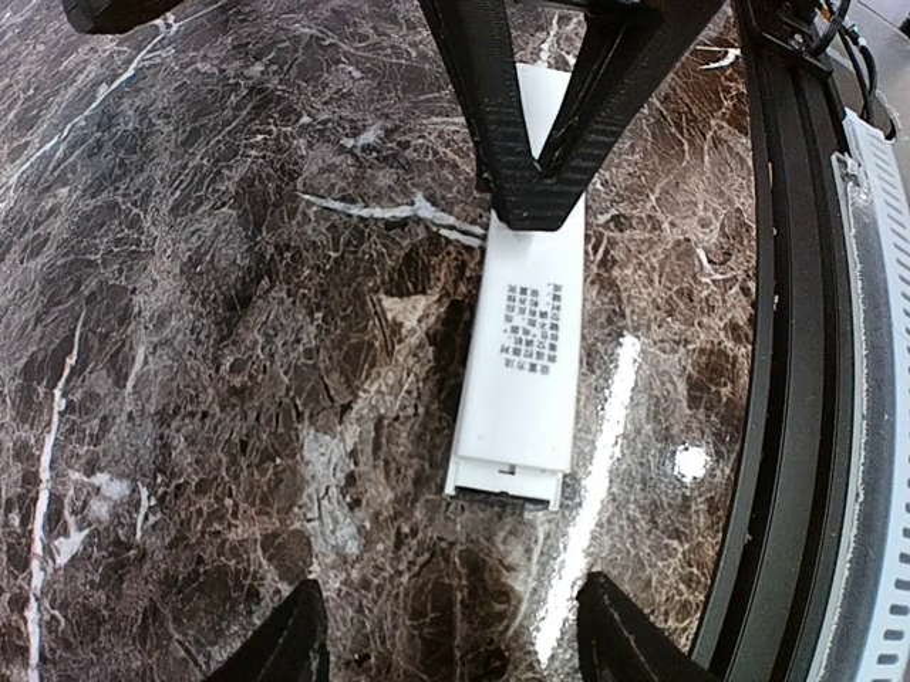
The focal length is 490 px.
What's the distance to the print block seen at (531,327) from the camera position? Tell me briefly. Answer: Roughly 5.0 inches.
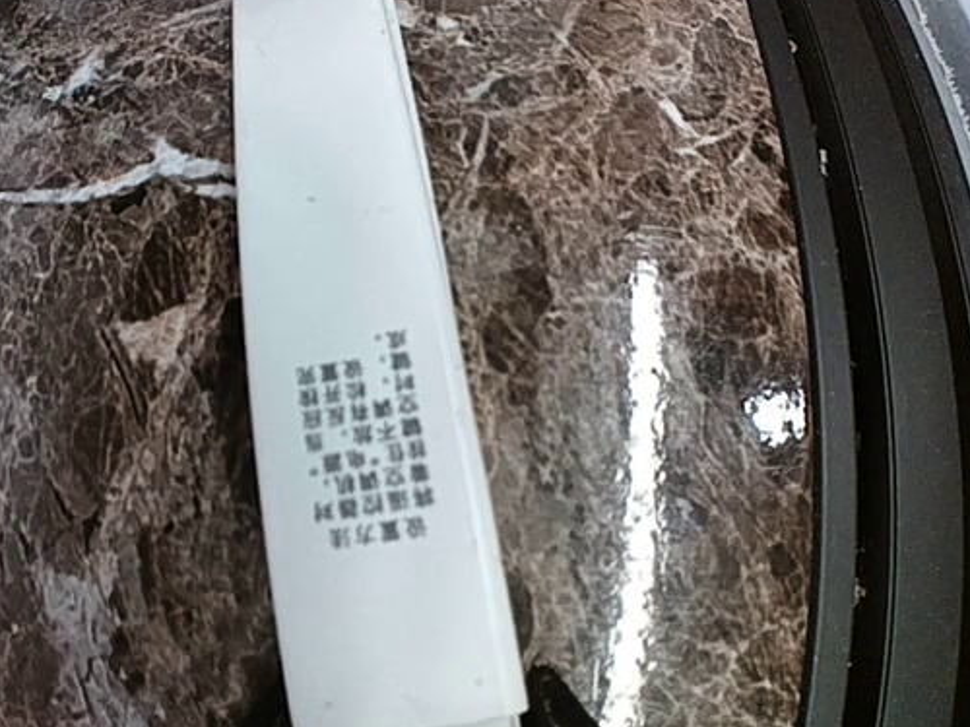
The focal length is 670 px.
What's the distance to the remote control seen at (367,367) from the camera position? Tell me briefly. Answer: Roughly 3.5 inches.
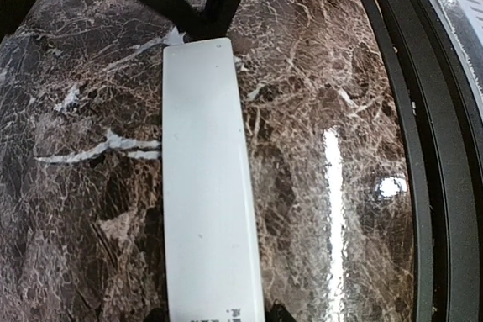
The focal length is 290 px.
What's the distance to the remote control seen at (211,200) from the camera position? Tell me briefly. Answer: Roughly 3.5 inches.
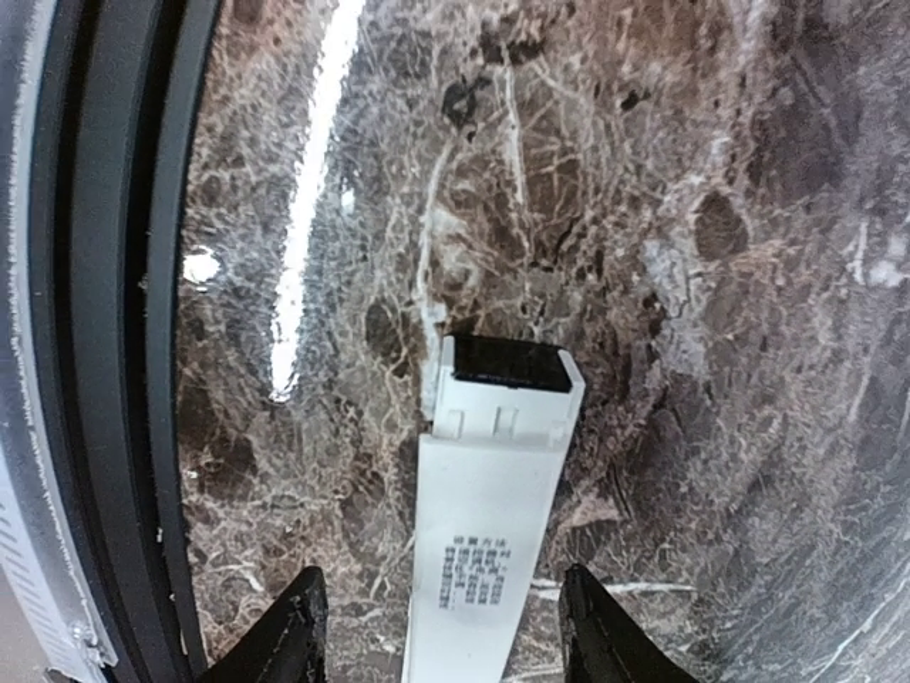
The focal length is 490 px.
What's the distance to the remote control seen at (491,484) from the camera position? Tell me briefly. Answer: Roughly 3.7 inches.
